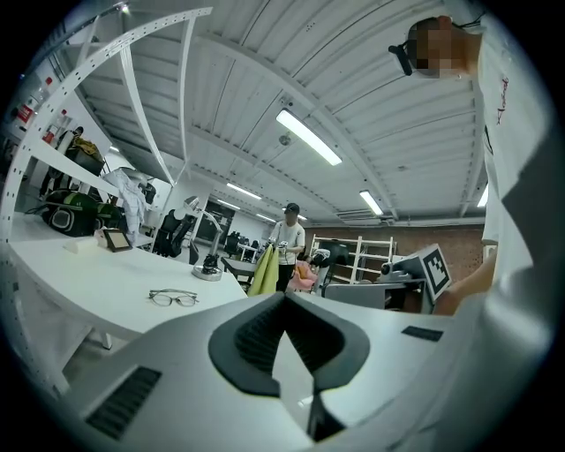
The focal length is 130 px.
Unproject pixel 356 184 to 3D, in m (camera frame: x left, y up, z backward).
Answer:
(-1.807, 0.932, -2.917)

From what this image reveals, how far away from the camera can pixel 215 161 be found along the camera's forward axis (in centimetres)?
349.7

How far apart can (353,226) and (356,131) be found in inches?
145.45

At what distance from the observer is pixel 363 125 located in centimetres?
151.9

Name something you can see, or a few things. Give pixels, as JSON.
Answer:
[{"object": "glasses", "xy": [174, 298]}]

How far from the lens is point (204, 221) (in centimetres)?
524.9

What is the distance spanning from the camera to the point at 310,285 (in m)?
2.958

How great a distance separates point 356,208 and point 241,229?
13.502 ft

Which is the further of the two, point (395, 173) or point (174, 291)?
point (395, 173)

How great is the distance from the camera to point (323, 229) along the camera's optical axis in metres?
5.366

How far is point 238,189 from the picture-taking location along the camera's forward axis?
4.104m

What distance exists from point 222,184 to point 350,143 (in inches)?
173.39

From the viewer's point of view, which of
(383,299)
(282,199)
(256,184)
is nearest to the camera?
(383,299)

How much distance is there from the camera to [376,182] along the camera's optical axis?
7.618 feet

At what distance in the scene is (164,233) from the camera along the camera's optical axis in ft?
6.942

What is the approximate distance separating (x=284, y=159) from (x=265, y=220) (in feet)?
9.553

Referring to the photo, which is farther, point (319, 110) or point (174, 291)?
point (319, 110)

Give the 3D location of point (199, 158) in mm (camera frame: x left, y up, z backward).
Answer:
(2541, 2004, -3489)
